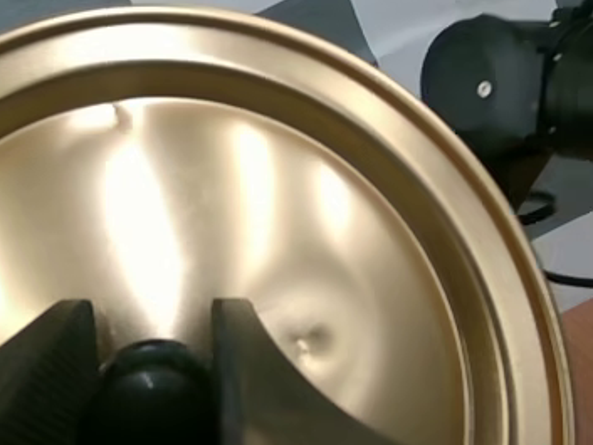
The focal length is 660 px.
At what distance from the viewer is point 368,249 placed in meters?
0.154

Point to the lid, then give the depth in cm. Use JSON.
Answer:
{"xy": [182, 195], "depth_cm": 14.7}

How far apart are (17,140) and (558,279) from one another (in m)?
0.616

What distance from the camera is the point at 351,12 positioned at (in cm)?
52.4

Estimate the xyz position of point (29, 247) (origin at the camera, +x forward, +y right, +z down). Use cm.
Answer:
(14.2, -6.0, 0.6)

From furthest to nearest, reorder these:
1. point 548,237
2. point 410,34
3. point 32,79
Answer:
point 548,237
point 410,34
point 32,79

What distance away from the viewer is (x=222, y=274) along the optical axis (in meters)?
0.148

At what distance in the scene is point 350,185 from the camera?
15.3 centimetres

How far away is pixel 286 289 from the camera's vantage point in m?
0.150

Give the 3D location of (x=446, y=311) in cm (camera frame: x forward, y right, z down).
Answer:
(15.5, 3.3, 2.0)

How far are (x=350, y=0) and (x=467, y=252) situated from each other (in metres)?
0.416

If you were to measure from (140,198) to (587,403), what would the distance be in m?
0.560

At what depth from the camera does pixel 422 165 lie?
0.478ft

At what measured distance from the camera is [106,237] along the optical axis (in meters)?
0.144

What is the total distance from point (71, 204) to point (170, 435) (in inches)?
2.36

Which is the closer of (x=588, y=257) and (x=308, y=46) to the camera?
(x=308, y=46)

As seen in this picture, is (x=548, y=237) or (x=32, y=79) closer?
(x=32, y=79)

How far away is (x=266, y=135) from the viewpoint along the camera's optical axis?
0.495 ft
